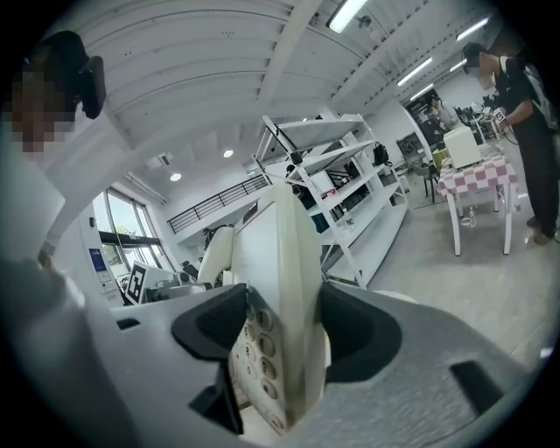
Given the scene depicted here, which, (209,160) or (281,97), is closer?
(281,97)

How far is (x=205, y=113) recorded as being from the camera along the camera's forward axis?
1.32 meters

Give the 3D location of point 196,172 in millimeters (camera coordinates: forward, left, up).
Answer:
(6262, 4597, 2580)

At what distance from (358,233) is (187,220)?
7.67 meters

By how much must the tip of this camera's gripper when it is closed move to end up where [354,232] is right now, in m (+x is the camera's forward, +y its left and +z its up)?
(1.029, -0.697, -0.061)

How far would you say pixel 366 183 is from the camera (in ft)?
7.84

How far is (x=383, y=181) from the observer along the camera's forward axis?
4.18 m

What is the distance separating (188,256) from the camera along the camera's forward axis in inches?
244.73

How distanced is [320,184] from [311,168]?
3.06 metres

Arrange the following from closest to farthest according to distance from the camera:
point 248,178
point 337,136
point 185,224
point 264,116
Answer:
point 264,116 → point 337,136 → point 185,224 → point 248,178

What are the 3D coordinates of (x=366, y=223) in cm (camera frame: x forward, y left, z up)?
(121.2, -87.1, -3.5)

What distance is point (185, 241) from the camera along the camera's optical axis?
6.22 m

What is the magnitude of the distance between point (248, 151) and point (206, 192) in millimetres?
3354

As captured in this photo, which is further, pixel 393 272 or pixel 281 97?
pixel 281 97

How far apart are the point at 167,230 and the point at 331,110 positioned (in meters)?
7.98

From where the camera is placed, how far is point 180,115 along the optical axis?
1.16m

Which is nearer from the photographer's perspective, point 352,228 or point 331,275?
point 352,228

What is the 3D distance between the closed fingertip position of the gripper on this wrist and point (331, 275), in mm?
1624

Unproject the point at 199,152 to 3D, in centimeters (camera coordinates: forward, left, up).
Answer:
(534.2, 386.9, 322.9)

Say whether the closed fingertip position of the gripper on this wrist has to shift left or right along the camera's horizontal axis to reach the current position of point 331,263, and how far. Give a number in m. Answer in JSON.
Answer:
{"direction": "right", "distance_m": 0.688}

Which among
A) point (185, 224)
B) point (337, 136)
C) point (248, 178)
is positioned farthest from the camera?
point (248, 178)

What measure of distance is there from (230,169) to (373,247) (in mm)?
7782

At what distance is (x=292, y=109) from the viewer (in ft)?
6.30

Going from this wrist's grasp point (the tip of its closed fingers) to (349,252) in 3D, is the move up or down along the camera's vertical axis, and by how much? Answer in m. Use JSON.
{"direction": "down", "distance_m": 0.225}

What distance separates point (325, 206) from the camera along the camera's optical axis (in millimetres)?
1027

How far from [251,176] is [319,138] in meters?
6.46

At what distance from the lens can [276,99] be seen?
1759 mm
